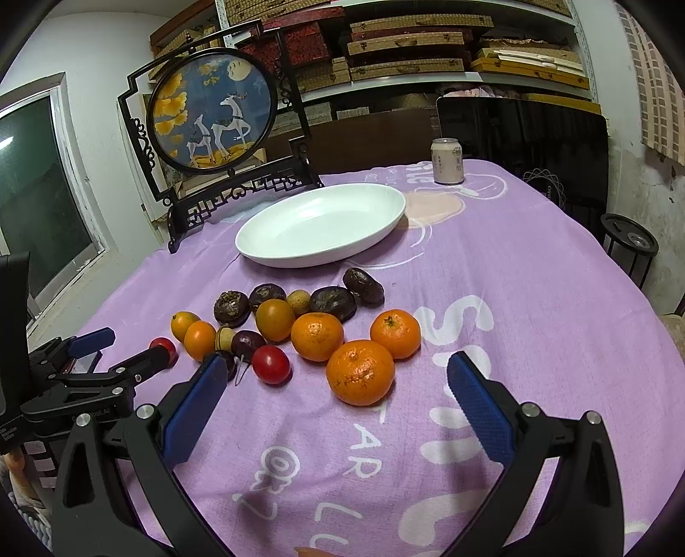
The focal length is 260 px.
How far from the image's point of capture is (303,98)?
3.397 ft

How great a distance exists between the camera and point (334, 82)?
96.0 centimetres

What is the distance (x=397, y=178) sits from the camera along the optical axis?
0.557m

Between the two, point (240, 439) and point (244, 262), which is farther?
point (244, 262)

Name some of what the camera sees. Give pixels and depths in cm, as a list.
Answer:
- big orange [361,372]: 15.1 cm

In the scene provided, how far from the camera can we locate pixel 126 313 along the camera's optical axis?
0.340 m

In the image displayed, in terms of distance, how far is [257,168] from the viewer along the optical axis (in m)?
0.553

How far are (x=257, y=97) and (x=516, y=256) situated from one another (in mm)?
576

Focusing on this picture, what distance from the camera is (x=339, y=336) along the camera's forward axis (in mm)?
194

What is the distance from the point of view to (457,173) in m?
0.455

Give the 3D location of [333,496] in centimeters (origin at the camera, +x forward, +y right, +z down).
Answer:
(11.3, -0.3, 12.4)

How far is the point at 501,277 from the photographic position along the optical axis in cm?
22.4

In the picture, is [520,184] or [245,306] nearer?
[245,306]

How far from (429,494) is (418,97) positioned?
1.354 metres

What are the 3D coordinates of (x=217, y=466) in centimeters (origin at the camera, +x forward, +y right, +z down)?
(13.6, -8.6, 13.1)

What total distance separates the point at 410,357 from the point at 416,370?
1.3cm

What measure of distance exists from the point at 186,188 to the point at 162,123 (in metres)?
1.087

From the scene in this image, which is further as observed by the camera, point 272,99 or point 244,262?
point 272,99
